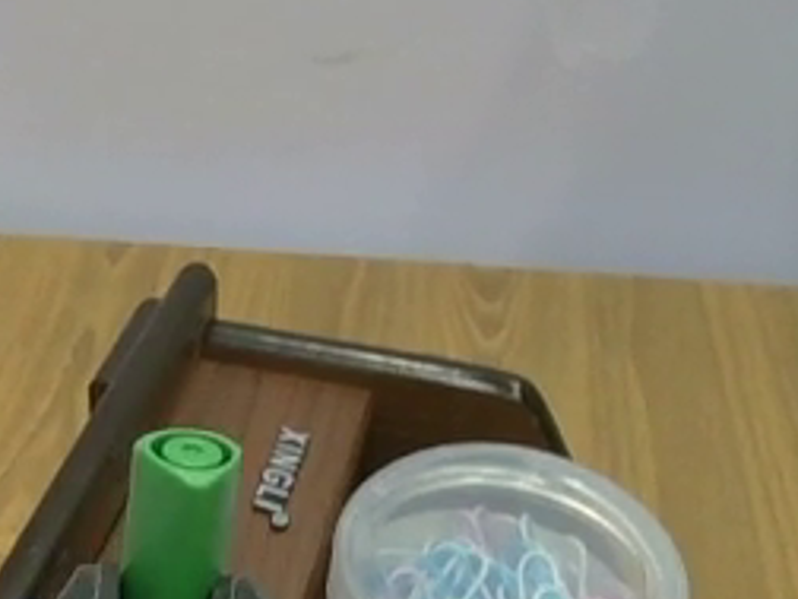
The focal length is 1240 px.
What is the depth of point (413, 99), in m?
0.563
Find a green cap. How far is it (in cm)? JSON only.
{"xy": [172, 540], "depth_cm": 13.4}
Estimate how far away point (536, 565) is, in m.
0.222
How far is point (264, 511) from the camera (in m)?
0.239
